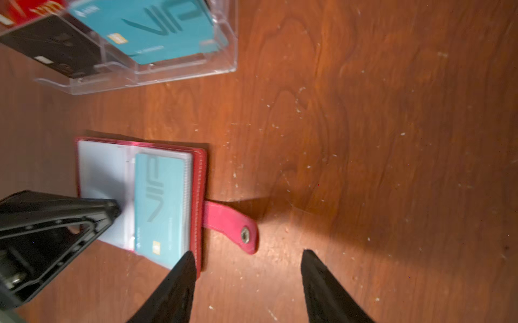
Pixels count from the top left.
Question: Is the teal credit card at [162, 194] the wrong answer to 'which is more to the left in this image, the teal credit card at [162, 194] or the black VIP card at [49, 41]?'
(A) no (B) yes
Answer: (B) yes

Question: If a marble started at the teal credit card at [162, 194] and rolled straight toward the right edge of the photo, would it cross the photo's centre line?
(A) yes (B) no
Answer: (A) yes

